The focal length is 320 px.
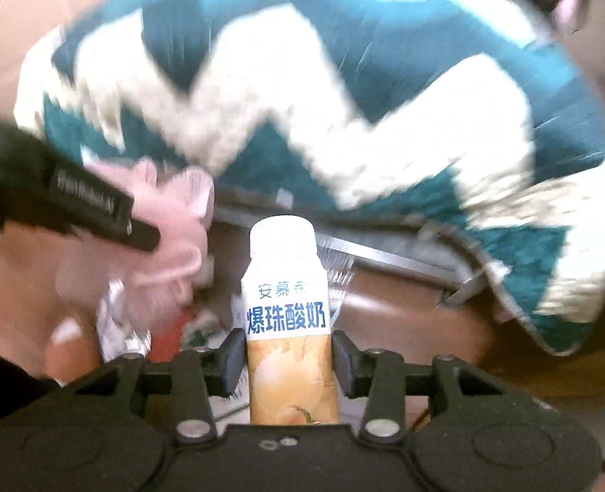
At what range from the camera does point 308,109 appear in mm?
231

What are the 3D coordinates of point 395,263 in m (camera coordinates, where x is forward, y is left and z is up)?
(0.452, -0.135, -0.025)

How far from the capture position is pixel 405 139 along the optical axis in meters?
0.228

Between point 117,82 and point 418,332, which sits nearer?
point 117,82

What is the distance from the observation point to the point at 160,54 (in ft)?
0.731

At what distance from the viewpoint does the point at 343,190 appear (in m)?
0.297

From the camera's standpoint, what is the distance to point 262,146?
27.5 cm

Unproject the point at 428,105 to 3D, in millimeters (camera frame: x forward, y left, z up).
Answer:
(201, -91, 101)

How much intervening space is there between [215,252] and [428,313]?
389mm

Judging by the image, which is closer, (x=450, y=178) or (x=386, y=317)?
(x=450, y=178)

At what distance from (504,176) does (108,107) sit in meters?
0.381

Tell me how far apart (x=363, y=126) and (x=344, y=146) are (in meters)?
0.026

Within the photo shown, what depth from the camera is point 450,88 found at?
200 mm

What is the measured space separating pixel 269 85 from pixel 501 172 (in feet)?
0.640

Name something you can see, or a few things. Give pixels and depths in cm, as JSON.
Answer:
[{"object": "white-capped yogurt drink bottle", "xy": [288, 313], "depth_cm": 12.1}]

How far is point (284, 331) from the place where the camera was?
0.118m

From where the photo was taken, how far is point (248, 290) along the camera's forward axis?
0.426ft

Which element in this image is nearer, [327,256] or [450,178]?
[450,178]
